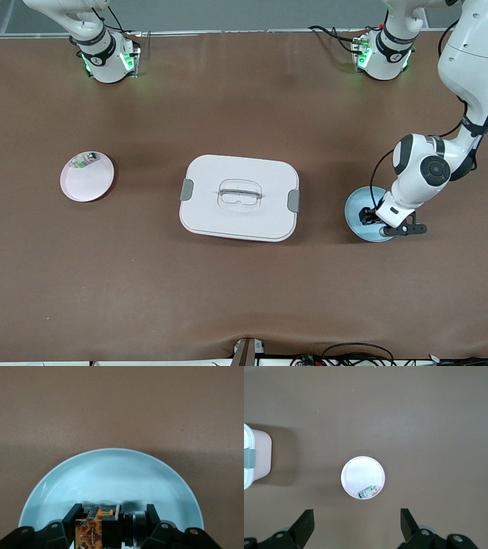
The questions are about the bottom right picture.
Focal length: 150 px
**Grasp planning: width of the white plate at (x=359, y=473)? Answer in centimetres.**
18.5

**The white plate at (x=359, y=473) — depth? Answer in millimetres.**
631

